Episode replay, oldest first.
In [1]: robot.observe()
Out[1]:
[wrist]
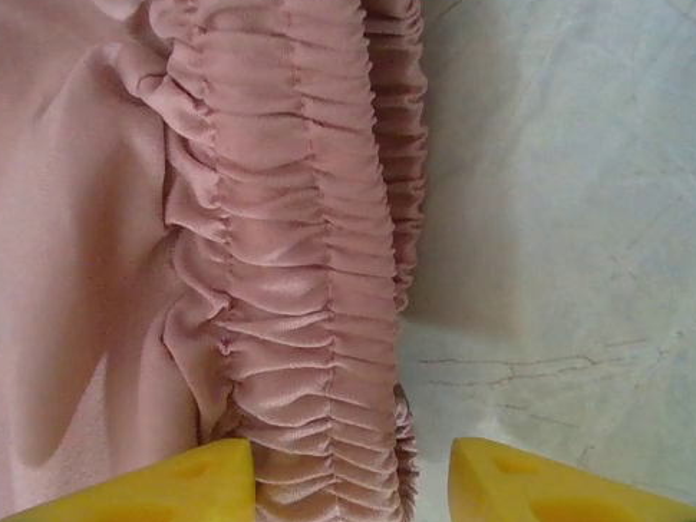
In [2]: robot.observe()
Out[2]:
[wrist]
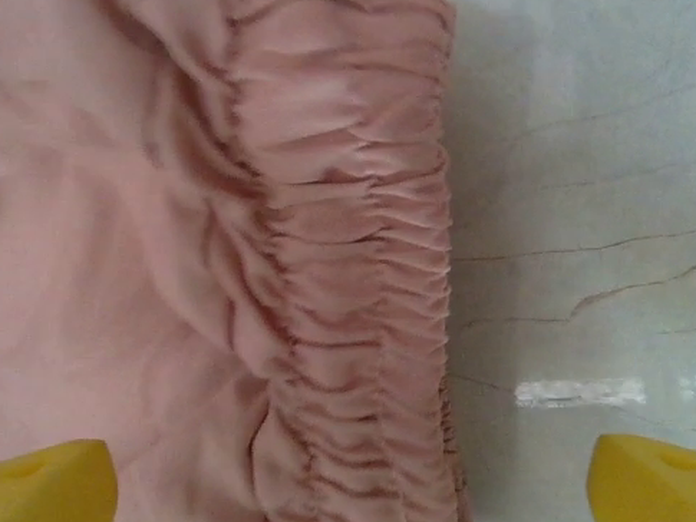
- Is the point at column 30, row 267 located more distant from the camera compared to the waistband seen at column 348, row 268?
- yes
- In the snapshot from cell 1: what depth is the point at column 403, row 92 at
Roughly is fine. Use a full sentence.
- The picture puts the point at column 403, row 92 at a depth of 85 mm.
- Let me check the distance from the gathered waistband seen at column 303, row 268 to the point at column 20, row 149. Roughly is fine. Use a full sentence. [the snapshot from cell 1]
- The distance of the gathered waistband seen at column 303, row 268 from the point at column 20, row 149 is about 59 mm.
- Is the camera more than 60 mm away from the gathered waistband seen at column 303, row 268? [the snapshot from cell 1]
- yes
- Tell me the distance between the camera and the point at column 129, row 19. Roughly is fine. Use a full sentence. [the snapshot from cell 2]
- The camera is separated from the point at column 129, row 19 by 97 mm.
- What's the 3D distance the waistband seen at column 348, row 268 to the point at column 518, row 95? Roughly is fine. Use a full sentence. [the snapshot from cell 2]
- The segment joining the waistband seen at column 348, row 268 and the point at column 518, row 95 has a length of 53 mm.
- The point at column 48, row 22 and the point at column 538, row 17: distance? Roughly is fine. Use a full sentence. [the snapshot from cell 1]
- The point at column 48, row 22 and the point at column 538, row 17 are 80 mm apart.
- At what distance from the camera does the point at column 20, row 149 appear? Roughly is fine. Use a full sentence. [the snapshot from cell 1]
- Seen from the camera, the point at column 20, row 149 lies at a depth of 101 mm.
